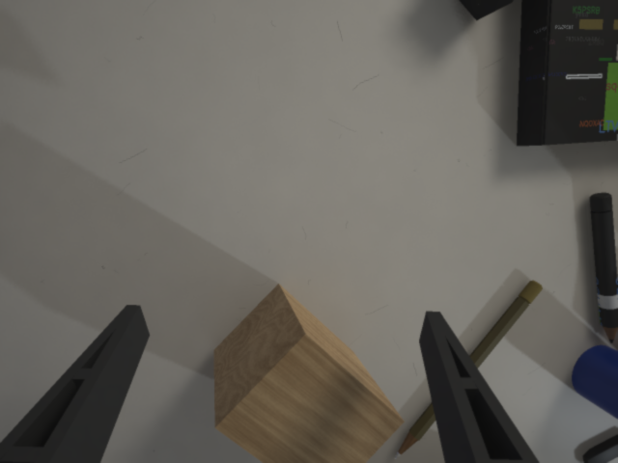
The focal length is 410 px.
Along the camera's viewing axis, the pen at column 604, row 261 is 8.7 in out.
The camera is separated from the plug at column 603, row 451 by 9.8 in.
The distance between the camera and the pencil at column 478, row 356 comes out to 8.5 in.
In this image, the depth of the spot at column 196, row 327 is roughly 7.2 in.
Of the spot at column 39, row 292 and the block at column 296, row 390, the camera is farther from the spot at column 39, row 292.
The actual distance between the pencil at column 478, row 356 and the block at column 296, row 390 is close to 4.8 in.
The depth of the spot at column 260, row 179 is 7.1 in.
